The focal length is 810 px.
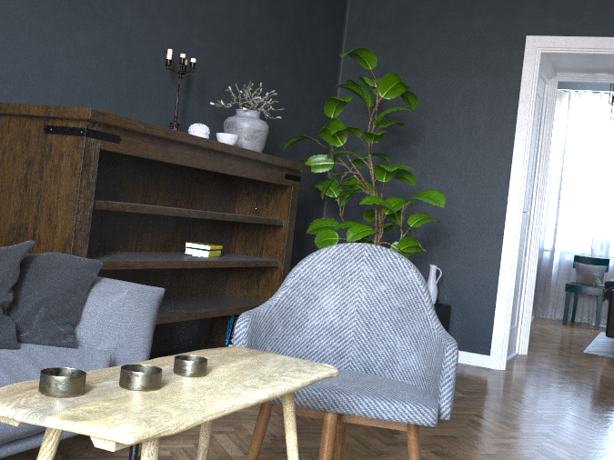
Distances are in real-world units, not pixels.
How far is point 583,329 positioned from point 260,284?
17.5 ft

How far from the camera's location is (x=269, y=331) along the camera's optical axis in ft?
8.09

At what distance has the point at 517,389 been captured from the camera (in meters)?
4.77

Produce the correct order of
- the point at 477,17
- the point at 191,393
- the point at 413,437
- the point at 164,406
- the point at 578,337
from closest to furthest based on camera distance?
the point at 164,406
the point at 191,393
the point at 413,437
the point at 477,17
the point at 578,337

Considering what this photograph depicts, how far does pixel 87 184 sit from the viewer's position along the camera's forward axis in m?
2.97

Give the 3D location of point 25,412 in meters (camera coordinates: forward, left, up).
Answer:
(1.22, 0.42, -0.27)

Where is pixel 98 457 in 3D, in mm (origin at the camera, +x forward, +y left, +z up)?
(2724, 690, -756)

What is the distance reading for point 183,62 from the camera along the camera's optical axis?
3.92m

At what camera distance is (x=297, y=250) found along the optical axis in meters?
5.70

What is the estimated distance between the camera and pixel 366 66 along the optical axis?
4.81 meters

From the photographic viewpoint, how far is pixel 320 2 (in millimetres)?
5583

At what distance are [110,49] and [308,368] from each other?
2.37m

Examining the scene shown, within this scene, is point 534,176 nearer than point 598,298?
Yes

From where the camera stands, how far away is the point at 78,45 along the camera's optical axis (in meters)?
3.46

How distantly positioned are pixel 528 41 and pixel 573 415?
101 inches

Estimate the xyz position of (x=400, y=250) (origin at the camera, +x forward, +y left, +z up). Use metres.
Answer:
(4.73, -0.55, -0.12)

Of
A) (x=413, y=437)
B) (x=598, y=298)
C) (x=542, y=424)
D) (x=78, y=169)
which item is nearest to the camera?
(x=413, y=437)

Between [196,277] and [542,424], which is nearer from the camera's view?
[542,424]

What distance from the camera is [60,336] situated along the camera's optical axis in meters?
2.39

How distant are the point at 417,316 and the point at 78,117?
4.59 feet

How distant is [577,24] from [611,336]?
283 cm

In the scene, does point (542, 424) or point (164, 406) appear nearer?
point (164, 406)

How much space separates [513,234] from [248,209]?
188 cm
